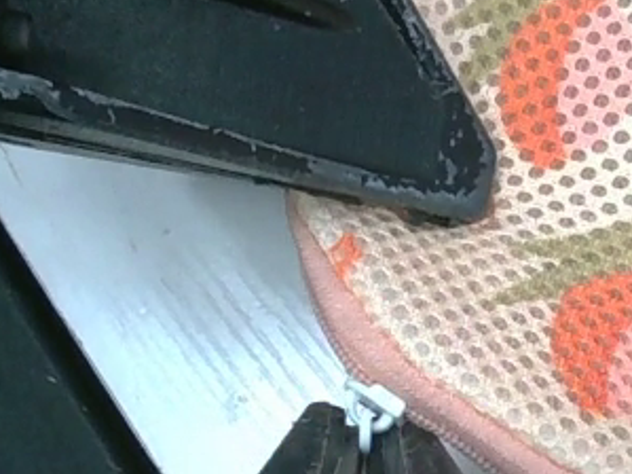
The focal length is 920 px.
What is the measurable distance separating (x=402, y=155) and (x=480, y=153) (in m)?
0.01

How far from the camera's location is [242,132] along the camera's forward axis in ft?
0.43

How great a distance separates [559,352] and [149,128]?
2.62 inches

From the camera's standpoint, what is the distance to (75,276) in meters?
0.22

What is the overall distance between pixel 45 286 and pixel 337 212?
10.9cm

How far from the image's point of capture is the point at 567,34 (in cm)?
14.6

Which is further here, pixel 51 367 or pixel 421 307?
pixel 51 367

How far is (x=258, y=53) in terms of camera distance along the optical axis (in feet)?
0.43

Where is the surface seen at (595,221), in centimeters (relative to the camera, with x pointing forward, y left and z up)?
(13.9, -4.3, 0.2)

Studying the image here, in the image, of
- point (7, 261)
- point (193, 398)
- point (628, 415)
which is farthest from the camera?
point (7, 261)

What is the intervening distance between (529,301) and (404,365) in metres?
0.02

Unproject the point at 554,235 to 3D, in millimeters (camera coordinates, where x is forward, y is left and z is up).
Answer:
(140, -37, 0)

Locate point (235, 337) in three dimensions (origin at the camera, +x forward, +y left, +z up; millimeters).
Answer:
(206, 18, -23)

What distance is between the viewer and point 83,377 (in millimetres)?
219

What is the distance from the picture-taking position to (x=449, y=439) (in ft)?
0.42

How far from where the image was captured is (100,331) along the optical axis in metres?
0.22

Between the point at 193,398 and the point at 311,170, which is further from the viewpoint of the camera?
the point at 193,398

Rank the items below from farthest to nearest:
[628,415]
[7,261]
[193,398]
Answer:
1. [7,261]
2. [193,398]
3. [628,415]

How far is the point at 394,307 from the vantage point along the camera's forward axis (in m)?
0.14

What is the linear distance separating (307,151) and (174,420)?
0.10m

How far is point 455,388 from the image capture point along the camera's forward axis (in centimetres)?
13.0

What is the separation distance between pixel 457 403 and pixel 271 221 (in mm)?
91

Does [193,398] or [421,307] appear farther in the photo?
[193,398]
